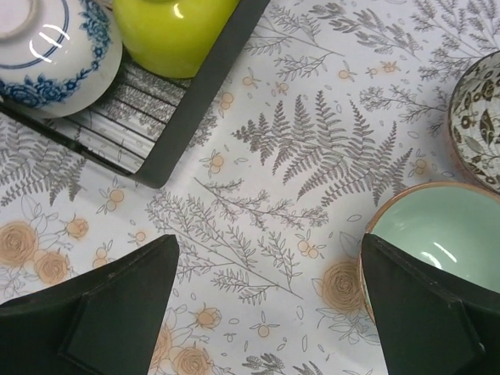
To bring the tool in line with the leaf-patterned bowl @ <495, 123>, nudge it right.
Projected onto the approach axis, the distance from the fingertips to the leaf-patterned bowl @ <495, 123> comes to 15cm.
